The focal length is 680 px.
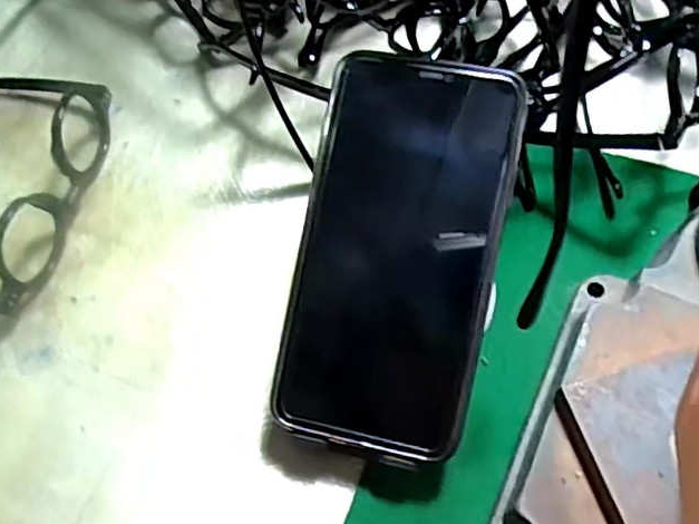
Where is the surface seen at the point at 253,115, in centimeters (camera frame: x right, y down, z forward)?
(-5.4, -8.3, 38.4)

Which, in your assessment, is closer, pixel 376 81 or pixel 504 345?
pixel 376 81

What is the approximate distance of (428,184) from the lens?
27.4cm

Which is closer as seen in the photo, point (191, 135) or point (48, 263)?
point (48, 263)

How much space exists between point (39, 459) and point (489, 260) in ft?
0.690

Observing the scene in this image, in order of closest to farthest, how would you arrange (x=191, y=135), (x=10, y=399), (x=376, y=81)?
(x=376, y=81) < (x=10, y=399) < (x=191, y=135)

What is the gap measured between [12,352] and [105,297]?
4.9cm

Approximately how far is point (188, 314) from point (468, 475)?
5.81 inches

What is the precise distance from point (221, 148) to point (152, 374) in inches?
5.16

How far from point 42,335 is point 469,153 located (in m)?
0.214

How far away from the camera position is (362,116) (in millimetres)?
277

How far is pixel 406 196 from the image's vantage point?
10.89 inches

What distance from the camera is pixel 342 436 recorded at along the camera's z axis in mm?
277

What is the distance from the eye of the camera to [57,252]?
0.340 m

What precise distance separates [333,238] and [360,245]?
0.011 m

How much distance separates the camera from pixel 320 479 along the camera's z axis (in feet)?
0.951

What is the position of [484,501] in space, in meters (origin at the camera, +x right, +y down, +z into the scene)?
(0.056, 0.099, 0.285)

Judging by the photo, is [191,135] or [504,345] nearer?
[504,345]

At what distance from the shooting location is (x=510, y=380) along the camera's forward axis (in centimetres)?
30.9

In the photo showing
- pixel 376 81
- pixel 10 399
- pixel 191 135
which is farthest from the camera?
pixel 191 135

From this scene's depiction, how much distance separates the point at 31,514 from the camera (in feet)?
0.931

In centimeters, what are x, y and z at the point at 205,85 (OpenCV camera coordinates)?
(-8.4, -10.4, 39.9)

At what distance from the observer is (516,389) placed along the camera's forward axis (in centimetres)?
30.7
